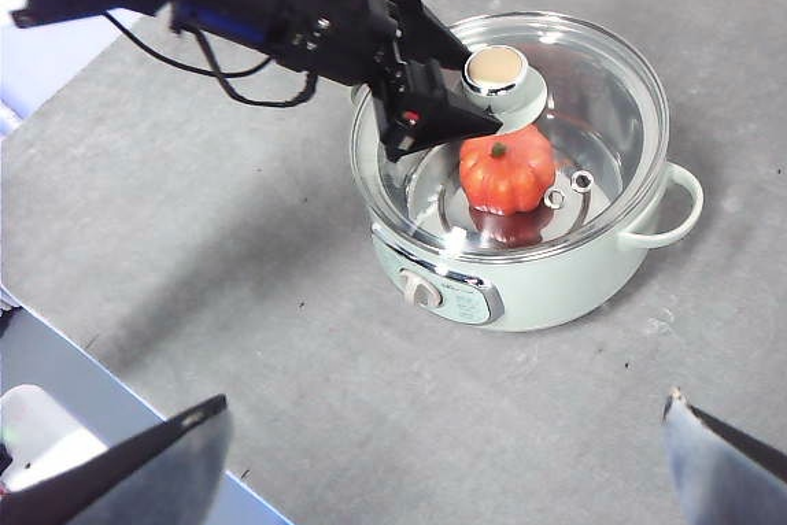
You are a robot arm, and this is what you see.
Prompt: With x increasing rightward, is the step dx from the lid to the image centre positive?
Response: no

Prompt: Moving the shiny pot bowl seen at column 525, row 270 away from the photo's centre by pushing: which side is the pusher on, left or right?
Response: left

Prompt: Would the lid survive a crop that discards everything to the left of the gripper?
Response: yes

Prompt: Which way does the shiny pot bowl seen at column 525, row 270 travel if it's shoved inward, toward the photo's middle, right or left?
Response: left

